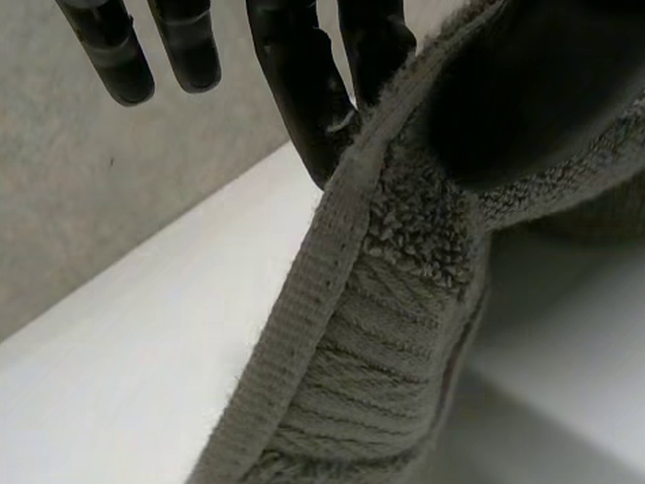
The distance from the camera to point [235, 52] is 67 centimeters.
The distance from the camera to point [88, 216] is 65 centimeters.
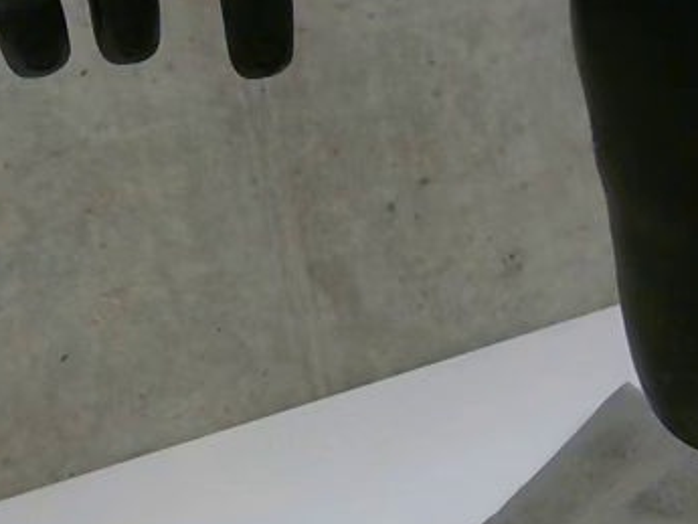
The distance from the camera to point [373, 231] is 72 centimeters.
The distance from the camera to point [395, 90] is 72 centimeters.
